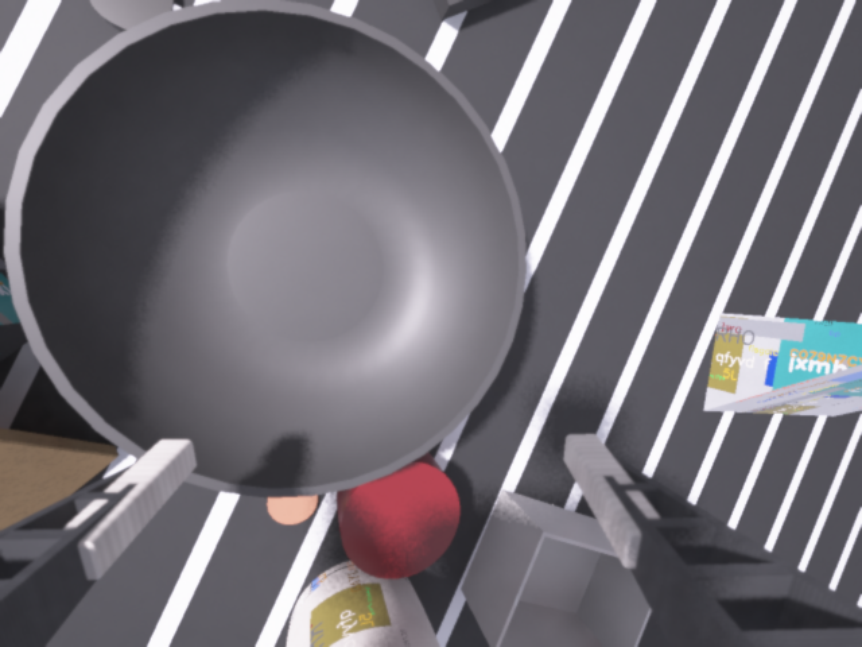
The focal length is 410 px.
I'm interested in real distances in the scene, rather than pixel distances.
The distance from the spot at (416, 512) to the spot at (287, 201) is 13 cm.
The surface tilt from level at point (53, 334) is 77°.
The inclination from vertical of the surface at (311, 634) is 3°.
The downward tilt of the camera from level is 72°.
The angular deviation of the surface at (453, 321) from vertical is 43°.
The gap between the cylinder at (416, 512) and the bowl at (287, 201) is 1 cm.
